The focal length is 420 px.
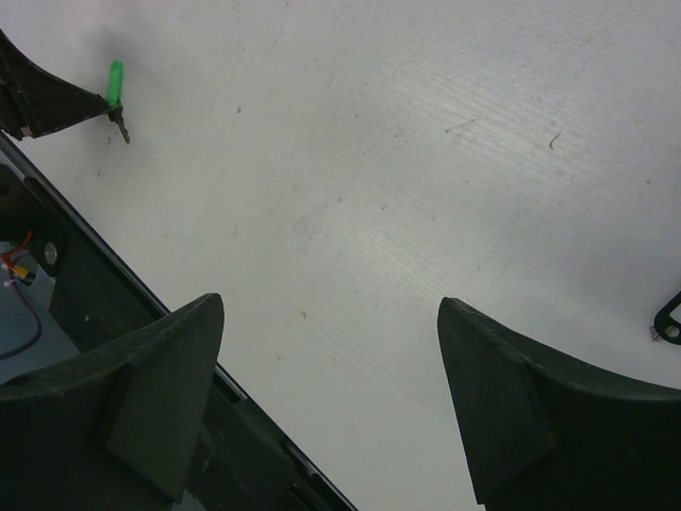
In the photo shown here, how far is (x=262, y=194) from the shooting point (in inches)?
14.48

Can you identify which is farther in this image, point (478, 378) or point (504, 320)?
point (504, 320)

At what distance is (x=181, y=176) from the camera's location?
0.42m

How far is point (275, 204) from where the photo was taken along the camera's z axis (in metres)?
0.36

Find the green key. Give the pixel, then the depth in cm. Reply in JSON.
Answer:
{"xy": [115, 83], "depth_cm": 45.4}

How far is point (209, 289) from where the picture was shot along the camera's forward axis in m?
0.41

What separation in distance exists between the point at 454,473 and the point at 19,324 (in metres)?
0.65

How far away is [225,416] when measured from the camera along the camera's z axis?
41.6cm

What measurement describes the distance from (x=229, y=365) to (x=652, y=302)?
1.118ft

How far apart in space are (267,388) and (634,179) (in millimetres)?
321

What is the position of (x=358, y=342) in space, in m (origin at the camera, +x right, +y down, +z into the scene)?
(0.016, 0.070, 0.331)

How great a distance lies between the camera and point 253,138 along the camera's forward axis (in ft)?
1.21

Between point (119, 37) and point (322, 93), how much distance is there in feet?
0.91

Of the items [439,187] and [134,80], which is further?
[134,80]

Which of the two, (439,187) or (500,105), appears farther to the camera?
(439,187)

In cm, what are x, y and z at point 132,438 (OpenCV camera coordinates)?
(-4.1, 3.7, 8.3)

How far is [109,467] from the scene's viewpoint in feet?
0.25

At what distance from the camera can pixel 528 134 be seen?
0.26 m
